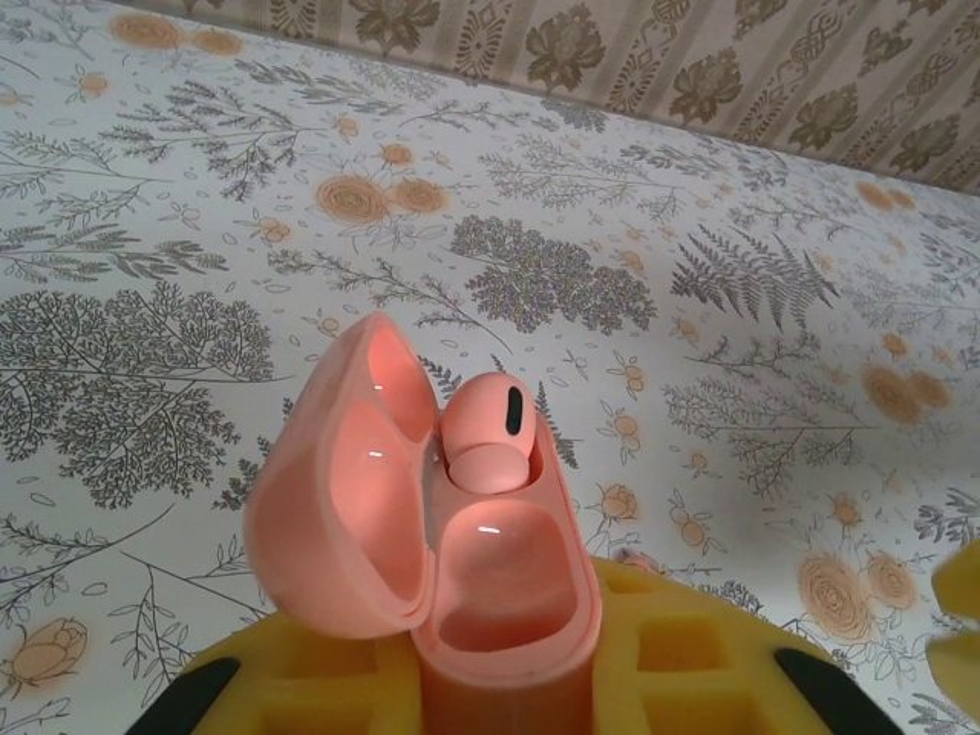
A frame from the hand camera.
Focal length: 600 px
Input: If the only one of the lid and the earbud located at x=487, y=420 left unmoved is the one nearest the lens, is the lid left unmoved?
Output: Yes
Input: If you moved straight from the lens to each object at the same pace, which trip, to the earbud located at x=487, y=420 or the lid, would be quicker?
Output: The lid
